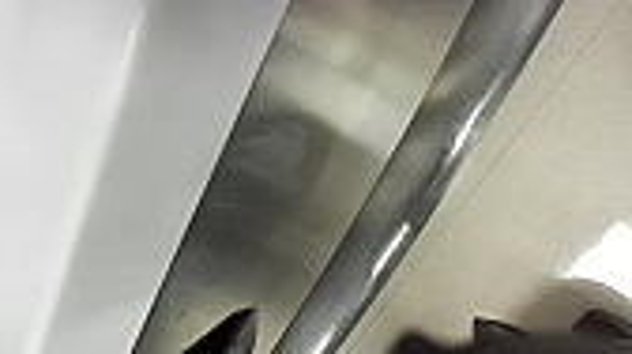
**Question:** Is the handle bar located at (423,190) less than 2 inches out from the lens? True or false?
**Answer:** false

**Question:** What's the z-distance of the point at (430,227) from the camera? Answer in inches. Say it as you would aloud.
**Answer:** thirty-two inches

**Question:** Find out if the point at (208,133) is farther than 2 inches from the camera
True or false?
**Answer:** true

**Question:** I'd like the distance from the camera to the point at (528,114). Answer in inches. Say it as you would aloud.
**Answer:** twenty-nine inches

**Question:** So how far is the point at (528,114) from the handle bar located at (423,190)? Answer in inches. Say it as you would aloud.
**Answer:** thirty-one inches

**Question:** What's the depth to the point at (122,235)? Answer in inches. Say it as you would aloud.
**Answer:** four inches

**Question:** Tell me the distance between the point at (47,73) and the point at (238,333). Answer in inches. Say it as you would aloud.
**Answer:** three inches

